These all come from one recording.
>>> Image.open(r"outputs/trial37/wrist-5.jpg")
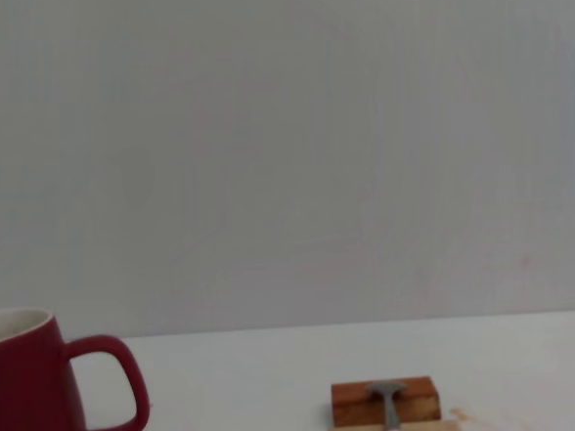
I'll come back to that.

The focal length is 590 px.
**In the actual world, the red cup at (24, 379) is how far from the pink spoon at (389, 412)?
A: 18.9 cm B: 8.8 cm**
A: 18.9 cm

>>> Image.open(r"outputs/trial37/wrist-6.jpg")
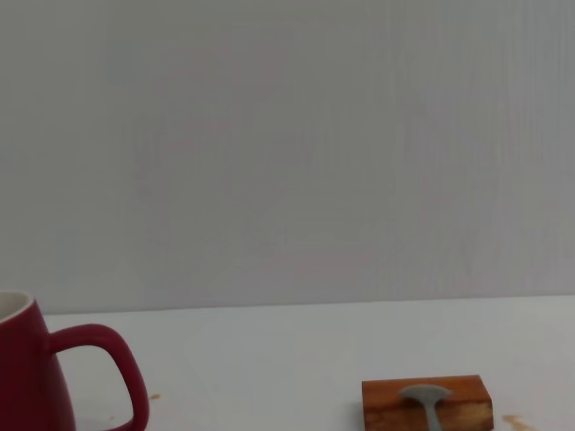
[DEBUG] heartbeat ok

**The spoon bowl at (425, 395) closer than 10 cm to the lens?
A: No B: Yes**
A: No

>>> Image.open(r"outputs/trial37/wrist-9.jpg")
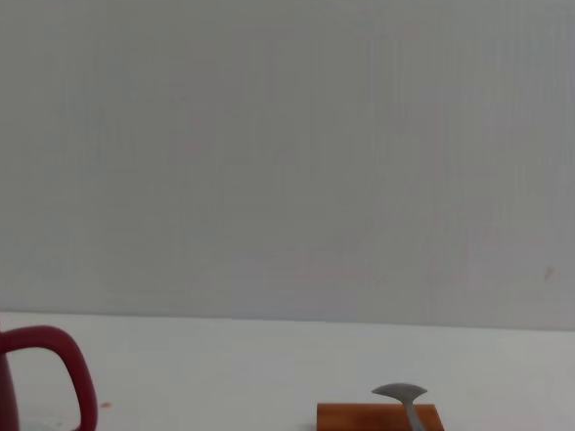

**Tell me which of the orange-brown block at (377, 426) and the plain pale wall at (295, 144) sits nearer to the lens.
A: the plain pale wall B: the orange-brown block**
B: the orange-brown block

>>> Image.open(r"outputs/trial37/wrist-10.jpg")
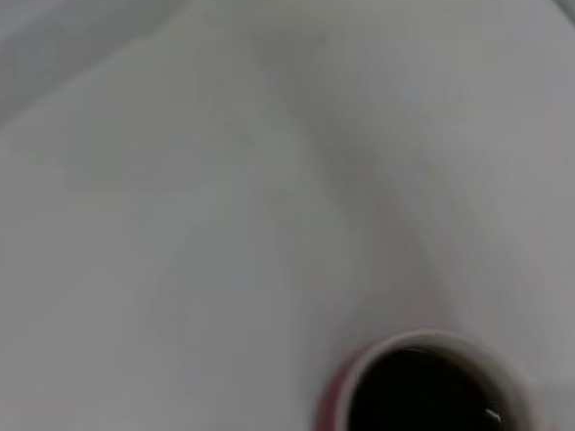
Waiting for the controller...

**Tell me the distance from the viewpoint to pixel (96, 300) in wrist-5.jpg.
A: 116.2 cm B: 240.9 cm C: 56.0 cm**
C: 56.0 cm

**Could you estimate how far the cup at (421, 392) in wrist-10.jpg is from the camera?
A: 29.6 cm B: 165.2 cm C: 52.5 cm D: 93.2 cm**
A: 29.6 cm

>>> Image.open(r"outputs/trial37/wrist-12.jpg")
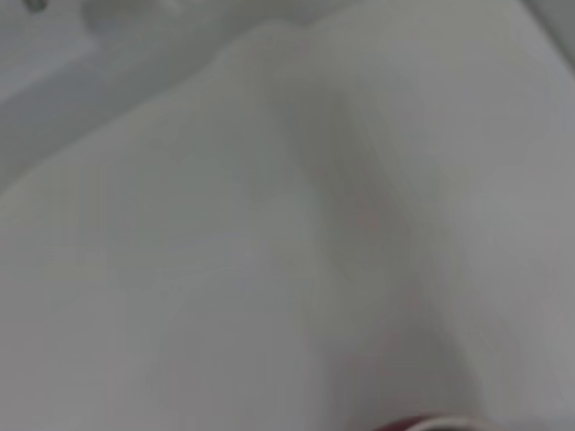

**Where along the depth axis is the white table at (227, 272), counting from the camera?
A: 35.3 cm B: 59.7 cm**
A: 35.3 cm

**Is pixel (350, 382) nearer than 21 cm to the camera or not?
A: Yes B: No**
B: No

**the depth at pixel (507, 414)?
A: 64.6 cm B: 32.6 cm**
B: 32.6 cm

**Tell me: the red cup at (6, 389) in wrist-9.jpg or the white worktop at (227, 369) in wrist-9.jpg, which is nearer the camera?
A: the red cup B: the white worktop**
A: the red cup

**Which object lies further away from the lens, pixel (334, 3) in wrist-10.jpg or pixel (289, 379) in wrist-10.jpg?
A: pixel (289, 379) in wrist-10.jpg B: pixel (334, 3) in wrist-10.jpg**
B: pixel (334, 3) in wrist-10.jpg

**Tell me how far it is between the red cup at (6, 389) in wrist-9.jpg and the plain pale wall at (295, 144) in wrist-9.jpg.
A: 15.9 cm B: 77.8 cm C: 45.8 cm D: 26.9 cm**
D: 26.9 cm

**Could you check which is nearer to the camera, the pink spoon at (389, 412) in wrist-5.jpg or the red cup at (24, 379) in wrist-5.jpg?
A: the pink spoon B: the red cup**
B: the red cup

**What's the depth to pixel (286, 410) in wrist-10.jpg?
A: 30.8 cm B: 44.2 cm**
A: 30.8 cm

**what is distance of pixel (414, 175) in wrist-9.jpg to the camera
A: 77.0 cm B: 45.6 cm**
B: 45.6 cm

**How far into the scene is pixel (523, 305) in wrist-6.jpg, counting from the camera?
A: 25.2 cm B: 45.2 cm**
B: 45.2 cm

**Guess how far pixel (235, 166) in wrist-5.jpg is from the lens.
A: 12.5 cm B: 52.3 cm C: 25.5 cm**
B: 52.3 cm

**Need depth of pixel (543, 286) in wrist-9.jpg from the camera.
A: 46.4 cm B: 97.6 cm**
A: 46.4 cm

